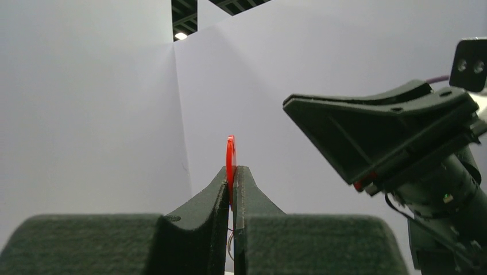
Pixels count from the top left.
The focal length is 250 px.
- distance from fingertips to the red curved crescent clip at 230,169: 1.0 in
